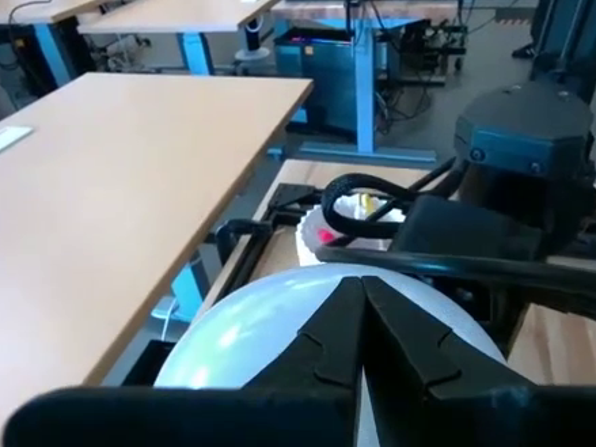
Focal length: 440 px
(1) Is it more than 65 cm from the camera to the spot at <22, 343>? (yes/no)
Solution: No.
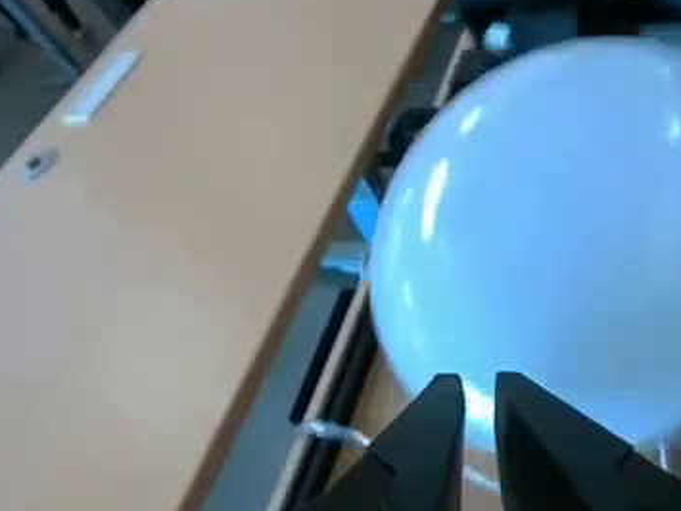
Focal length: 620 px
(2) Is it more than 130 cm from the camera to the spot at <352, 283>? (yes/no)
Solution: No.
